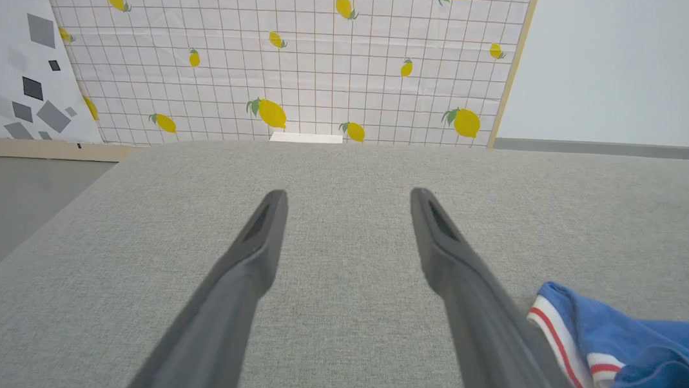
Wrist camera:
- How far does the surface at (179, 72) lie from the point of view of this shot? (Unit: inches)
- 32.2 inches.
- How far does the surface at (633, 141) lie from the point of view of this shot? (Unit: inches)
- 43.8 inches.
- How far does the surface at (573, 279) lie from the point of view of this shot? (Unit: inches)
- 10.0 inches.
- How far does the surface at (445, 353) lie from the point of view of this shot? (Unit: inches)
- 8.0 inches.
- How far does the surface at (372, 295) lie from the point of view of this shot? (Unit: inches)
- 9.2 inches.
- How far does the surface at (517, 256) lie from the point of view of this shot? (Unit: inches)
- 10.6 inches.
